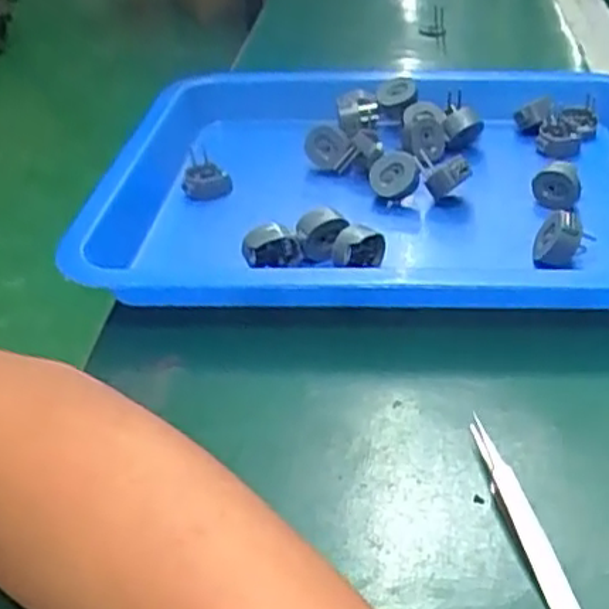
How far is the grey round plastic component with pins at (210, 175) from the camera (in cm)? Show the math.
Edge pixels: (203, 149), (203, 201)
True size ≈ 3.2 cm
Size in pixels = 201 - 149 = 52 px
Focal length ≈ 790 px
Distance from the camera = focal length · true size / size in pixels = 790 · 3.2 / 52 = 48.6 cm
